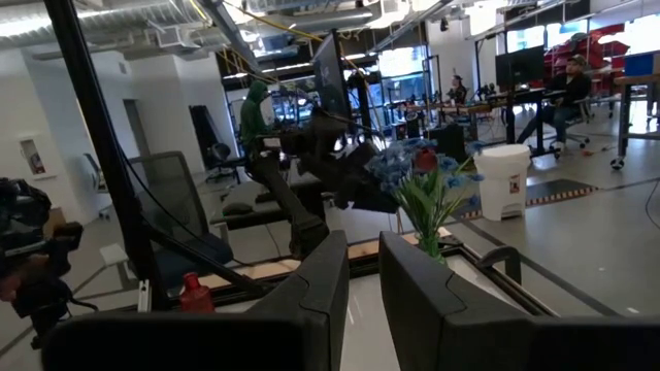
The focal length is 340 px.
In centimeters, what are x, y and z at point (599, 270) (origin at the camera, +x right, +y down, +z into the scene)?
(170.9, 54.5, 209.6)

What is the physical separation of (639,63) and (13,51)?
742.7 cm

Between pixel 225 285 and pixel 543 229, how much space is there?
110.85 inches

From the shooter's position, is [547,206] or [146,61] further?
[146,61]

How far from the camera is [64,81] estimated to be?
187.59 inches

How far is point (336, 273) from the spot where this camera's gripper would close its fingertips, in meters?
0.037

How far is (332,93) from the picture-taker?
4.372ft

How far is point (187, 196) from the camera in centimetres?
211.0

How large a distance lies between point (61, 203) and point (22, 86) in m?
1.607

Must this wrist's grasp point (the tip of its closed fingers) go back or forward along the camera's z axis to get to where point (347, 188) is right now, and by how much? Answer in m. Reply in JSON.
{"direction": "forward", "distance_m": 0.458}

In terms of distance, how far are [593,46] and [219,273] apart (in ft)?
20.531

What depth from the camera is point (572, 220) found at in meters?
2.839

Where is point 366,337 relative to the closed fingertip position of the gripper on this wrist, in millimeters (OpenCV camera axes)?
(50, 257, 488)

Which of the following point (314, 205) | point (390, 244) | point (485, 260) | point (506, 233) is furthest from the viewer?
point (506, 233)

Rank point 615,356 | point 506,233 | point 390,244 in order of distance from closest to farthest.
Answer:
1. point 615,356
2. point 390,244
3. point 506,233

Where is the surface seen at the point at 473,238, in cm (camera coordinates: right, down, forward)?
(120.2, 45.3, 282.0)

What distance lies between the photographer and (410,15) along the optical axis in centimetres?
579.6

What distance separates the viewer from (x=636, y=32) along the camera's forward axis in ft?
14.611

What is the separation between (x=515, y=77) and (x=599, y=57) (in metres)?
1.465

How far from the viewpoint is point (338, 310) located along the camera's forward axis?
71 mm

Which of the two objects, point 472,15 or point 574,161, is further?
point 472,15

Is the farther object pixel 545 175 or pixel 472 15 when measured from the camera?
pixel 472 15

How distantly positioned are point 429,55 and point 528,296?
19.609 feet

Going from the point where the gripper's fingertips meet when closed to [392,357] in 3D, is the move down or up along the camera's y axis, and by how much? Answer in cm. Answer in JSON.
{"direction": "down", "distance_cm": 26.4}

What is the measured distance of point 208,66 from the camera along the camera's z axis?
219.22 inches

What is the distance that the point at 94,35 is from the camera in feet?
14.192

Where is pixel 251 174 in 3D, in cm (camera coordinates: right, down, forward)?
(-21.4, -2.9, 86.6)
